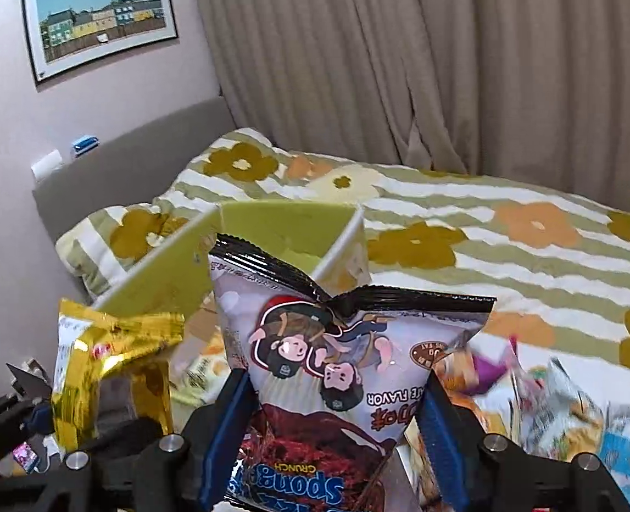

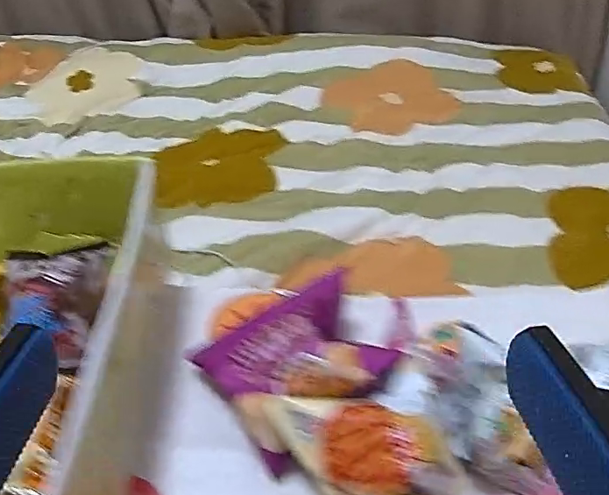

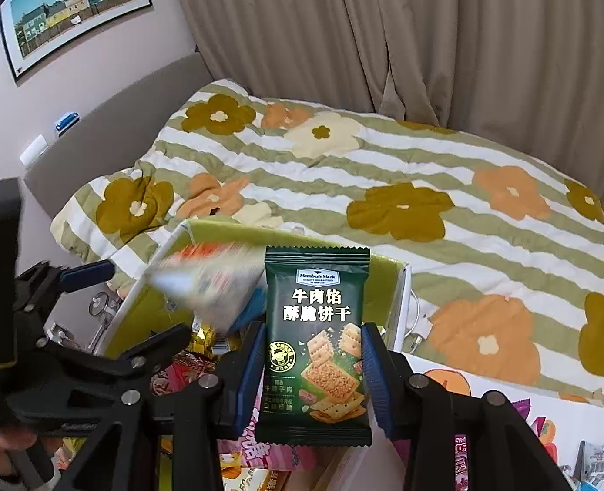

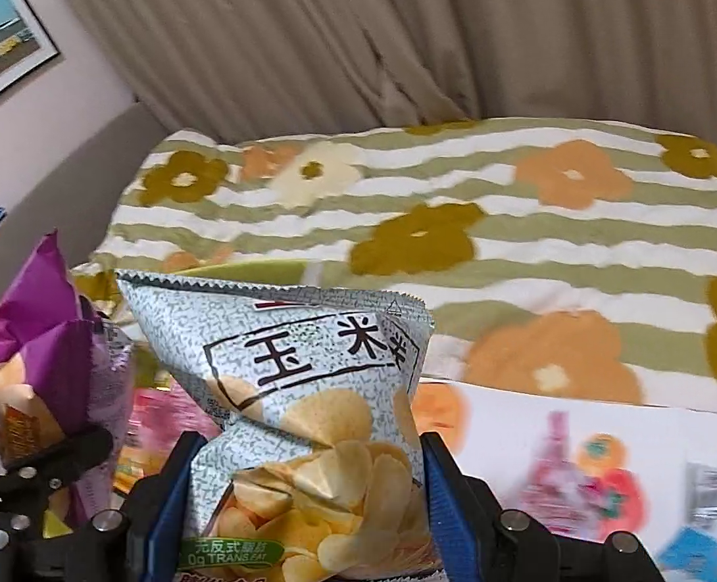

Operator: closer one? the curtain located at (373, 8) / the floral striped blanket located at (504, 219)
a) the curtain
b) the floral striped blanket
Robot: b)
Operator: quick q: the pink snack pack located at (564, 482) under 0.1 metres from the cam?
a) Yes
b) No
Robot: b)
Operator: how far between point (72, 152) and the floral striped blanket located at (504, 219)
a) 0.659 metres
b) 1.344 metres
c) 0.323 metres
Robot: b)
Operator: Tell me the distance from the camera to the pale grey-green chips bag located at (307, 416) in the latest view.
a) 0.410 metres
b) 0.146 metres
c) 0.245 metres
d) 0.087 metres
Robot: d)
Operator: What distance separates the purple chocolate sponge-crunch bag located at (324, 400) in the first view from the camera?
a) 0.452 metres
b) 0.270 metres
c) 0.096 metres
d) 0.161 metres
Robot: c)
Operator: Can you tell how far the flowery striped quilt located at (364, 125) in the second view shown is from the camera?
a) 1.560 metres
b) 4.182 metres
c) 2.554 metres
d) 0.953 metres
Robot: d)
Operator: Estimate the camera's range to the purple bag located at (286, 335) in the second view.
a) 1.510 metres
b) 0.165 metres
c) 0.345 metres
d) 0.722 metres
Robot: c)
